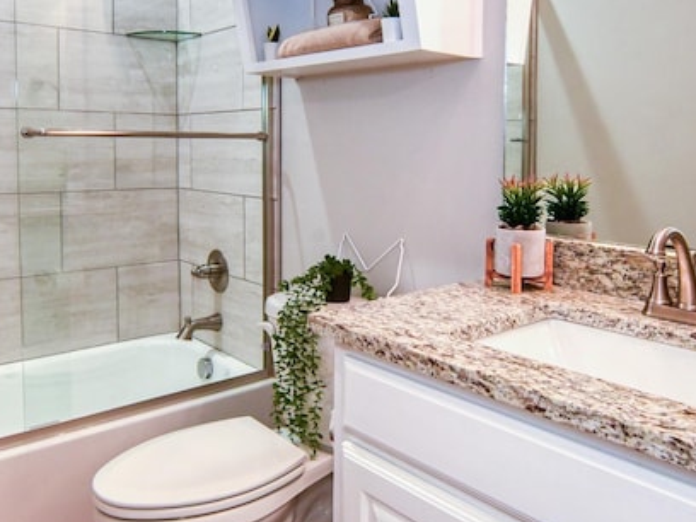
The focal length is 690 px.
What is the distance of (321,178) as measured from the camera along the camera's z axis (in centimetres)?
217

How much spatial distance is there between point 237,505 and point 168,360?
3.80ft

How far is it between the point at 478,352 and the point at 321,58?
954mm

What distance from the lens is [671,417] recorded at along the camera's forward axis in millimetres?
817

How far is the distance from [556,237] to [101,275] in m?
1.66

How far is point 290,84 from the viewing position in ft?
7.37

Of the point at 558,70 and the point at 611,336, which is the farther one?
the point at 558,70

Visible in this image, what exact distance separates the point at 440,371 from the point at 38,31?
1.95 metres

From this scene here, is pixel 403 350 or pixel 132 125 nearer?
pixel 403 350

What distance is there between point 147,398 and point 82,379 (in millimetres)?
224

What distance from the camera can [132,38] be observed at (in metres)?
2.50

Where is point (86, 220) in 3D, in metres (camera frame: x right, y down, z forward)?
(-0.91, -0.14, 2.42)

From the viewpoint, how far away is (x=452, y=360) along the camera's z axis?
1.02 m

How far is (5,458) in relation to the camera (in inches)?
74.8

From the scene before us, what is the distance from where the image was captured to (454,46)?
1546mm

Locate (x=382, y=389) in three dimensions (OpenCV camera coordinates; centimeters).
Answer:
(6, 21, 117)

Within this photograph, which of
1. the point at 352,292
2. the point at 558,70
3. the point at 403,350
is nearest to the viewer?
the point at 403,350

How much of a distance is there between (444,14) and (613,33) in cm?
36

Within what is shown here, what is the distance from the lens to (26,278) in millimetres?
2394

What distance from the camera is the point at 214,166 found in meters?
2.57

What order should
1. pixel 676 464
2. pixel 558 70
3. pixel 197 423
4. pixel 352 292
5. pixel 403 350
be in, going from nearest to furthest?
pixel 676 464 < pixel 403 350 < pixel 558 70 < pixel 352 292 < pixel 197 423

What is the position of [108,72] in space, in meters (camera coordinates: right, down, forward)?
(-0.86, -0.68, 2.45)

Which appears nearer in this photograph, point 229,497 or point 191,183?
point 229,497
